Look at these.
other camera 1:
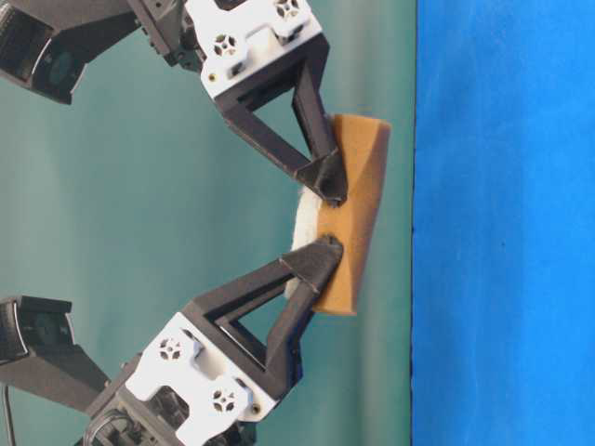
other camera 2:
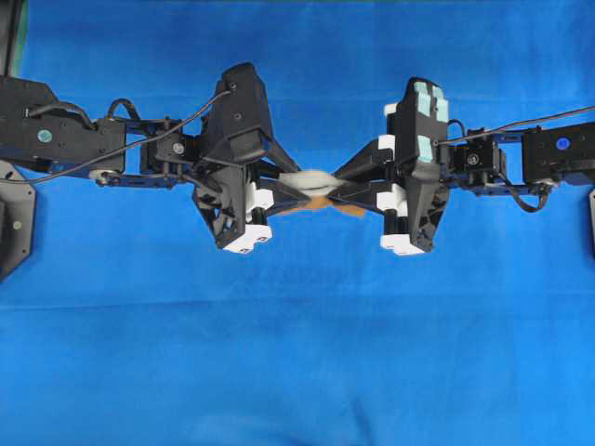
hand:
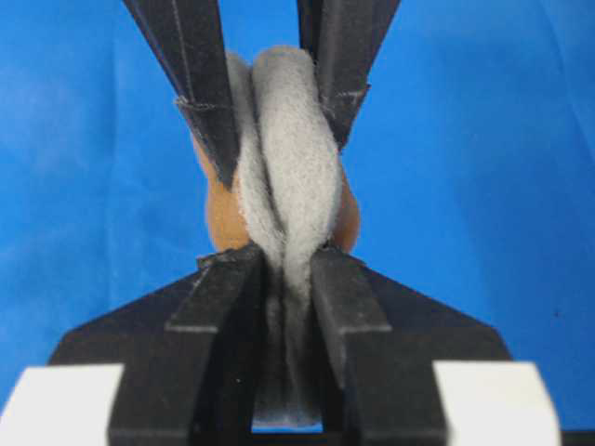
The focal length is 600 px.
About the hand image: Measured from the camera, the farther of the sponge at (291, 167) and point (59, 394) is the sponge at (291, 167).
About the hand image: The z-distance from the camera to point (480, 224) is thirty-five centimetres.
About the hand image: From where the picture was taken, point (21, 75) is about forty-one centimetres away.
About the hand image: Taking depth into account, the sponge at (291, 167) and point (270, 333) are four centimetres apart.
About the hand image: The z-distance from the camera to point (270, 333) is fifteen centimetres.
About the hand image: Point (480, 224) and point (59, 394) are thirty-one centimetres apart.
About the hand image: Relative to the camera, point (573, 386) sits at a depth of thirty centimetres.
